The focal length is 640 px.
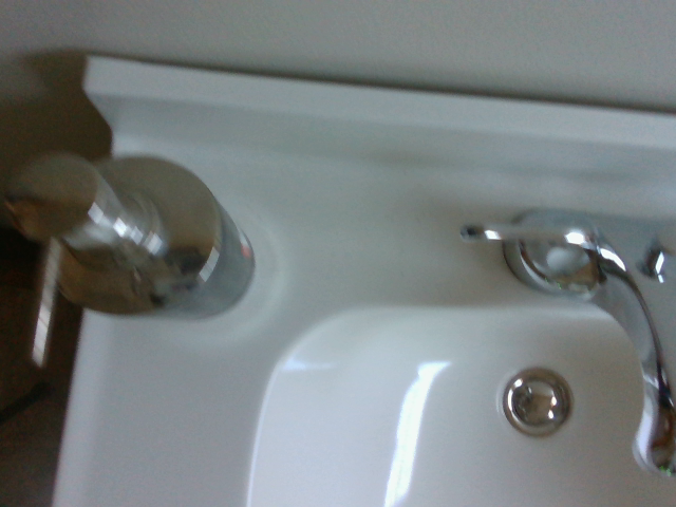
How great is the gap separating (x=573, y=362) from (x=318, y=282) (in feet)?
0.549

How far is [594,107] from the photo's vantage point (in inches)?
12.86

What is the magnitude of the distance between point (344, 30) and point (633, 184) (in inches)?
7.94

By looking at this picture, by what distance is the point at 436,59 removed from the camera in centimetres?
29.1

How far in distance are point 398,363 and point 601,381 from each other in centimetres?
13.0

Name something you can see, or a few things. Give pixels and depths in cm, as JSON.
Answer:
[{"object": "sanitizer", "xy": [158, 238], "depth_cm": 21.7}]

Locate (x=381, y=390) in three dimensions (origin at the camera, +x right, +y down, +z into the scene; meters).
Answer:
(0.025, 0.086, 0.385)

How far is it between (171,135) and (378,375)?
183 millimetres

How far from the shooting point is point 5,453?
3.759ft

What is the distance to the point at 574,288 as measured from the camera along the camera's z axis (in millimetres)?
364

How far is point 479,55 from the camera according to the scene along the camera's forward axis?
28.5 cm

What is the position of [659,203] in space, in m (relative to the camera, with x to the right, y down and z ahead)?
(0.188, -0.026, 0.380)

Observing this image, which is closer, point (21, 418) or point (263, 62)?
point (263, 62)

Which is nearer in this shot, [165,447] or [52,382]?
[165,447]

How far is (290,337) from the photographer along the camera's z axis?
0.368 meters

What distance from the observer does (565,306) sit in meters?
0.383

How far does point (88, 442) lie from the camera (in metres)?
0.352

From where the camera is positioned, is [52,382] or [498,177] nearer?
[498,177]
